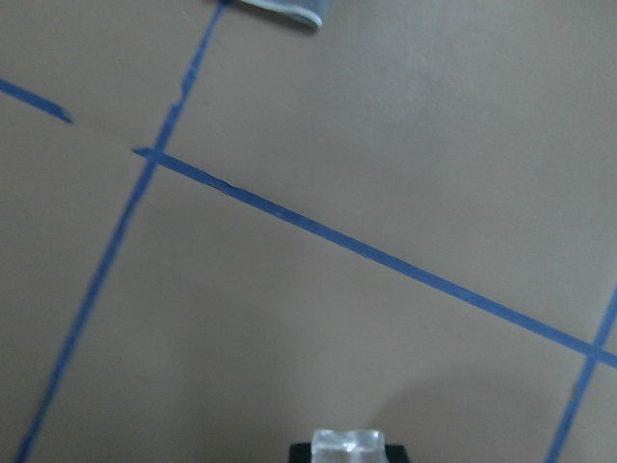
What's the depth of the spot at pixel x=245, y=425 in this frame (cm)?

36.6

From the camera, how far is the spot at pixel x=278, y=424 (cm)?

36.7

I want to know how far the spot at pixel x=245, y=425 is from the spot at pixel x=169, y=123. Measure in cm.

25.8

